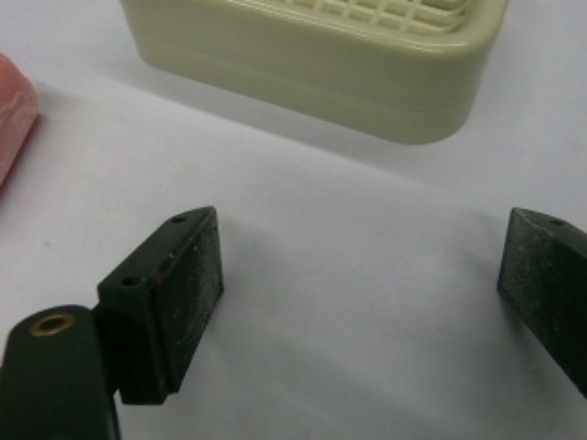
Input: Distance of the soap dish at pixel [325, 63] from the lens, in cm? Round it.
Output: 11 centimetres
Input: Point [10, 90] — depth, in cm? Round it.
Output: 12 centimetres
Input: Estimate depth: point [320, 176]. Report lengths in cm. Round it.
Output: 12 centimetres
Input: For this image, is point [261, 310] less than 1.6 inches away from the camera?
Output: no
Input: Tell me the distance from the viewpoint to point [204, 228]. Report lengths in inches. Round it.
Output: 3 inches
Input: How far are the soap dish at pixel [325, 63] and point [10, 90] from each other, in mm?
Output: 89 millimetres
